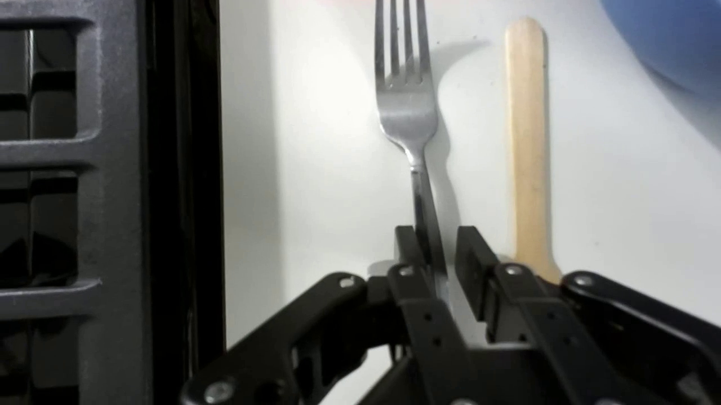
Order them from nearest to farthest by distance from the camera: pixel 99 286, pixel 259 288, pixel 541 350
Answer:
pixel 541 350, pixel 99 286, pixel 259 288

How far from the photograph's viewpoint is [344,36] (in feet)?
0.602

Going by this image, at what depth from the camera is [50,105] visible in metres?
0.178

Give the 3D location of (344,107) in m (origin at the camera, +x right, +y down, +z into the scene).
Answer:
(-0.008, -0.043, 0.181)

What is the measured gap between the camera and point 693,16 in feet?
0.428

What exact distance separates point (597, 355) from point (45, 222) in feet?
0.669

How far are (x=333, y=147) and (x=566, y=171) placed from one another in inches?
4.12

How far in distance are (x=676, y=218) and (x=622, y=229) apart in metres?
0.025

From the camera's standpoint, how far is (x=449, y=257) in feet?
0.591

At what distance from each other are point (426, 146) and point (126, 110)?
0.382 ft

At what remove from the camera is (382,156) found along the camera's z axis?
0.593ft

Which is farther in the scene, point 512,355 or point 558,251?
point 558,251

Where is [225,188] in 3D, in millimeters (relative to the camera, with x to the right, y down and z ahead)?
(-59, -7, 177)

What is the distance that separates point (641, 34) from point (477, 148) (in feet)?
0.238

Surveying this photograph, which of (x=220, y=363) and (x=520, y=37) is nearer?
(x=220, y=363)

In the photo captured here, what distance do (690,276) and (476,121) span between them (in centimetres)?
11.8

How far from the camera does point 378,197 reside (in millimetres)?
180

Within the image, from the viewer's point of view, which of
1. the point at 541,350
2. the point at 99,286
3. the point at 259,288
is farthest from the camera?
the point at 259,288

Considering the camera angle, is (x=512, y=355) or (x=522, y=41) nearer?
(x=512, y=355)

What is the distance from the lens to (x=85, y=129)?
5.61 inches

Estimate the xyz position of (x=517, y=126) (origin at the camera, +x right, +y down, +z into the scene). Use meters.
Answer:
(0.069, -0.035, 0.184)

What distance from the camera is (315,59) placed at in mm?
182

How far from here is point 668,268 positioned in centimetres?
18.4
